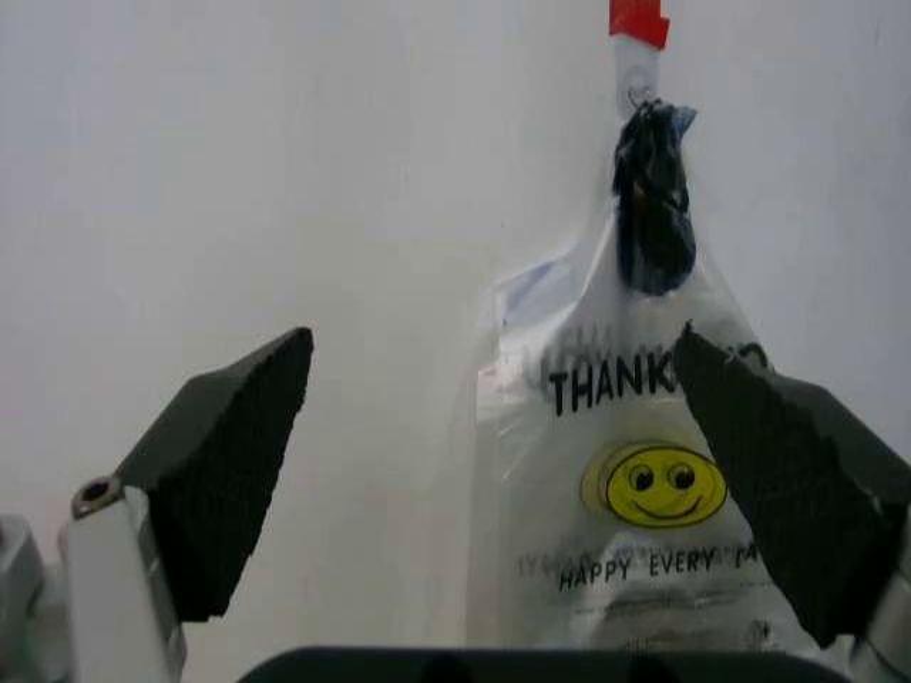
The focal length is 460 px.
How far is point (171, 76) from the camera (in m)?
0.347
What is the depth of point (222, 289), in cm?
37.5
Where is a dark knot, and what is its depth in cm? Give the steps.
Location: (651, 199)
Edge pixels: (617, 197), (688, 197)
Size in the image = 688 - 617 = 71 px
Actual size ≈ 6.0 cm
Depth = focal length * actual size / size in the image = 460 * 6.0 / 71 = 38.9 cm
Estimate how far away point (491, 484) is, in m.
0.393
